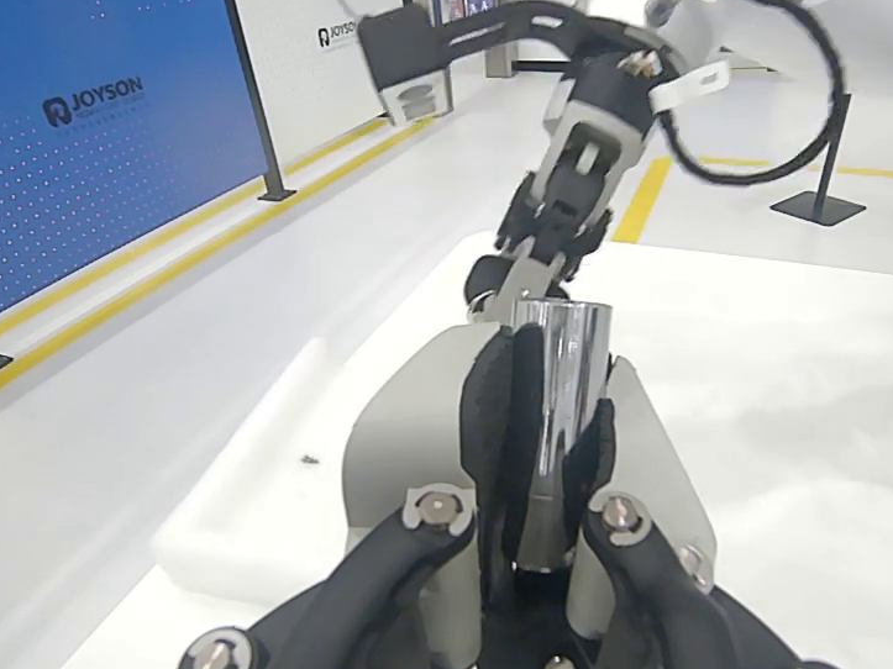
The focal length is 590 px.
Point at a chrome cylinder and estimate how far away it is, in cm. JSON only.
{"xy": [572, 328], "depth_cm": 10.6}
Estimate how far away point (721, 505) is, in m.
0.447
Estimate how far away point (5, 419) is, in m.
1.601
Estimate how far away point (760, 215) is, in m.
2.439
